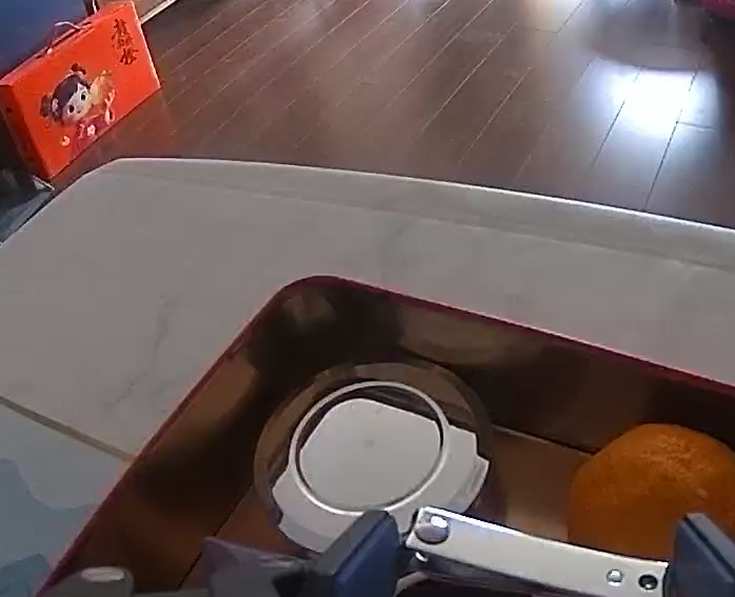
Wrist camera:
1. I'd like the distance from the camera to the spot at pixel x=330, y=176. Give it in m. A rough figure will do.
0.42m
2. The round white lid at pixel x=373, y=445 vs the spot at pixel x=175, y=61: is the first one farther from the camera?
No
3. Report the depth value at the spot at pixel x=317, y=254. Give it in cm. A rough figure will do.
37cm
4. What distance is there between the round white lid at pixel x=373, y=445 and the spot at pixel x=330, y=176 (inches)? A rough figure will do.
8in
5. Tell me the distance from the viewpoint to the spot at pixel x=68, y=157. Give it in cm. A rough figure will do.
208cm
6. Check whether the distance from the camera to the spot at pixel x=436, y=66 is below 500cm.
Yes
